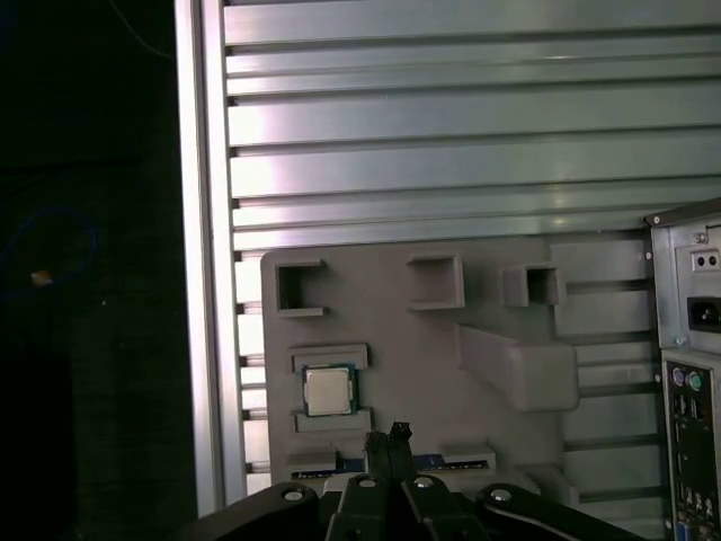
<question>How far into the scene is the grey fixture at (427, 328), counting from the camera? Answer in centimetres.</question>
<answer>about 33.4 cm</answer>
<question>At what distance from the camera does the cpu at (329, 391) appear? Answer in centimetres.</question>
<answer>about 31.8 cm</answer>
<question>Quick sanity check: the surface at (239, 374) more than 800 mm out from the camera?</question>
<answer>no</answer>
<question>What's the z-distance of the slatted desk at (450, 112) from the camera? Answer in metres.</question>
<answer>about 0.346 m</answer>
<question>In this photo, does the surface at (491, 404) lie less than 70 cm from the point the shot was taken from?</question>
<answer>yes</answer>
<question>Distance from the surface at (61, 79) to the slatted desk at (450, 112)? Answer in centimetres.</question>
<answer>about 129.8 cm</answer>
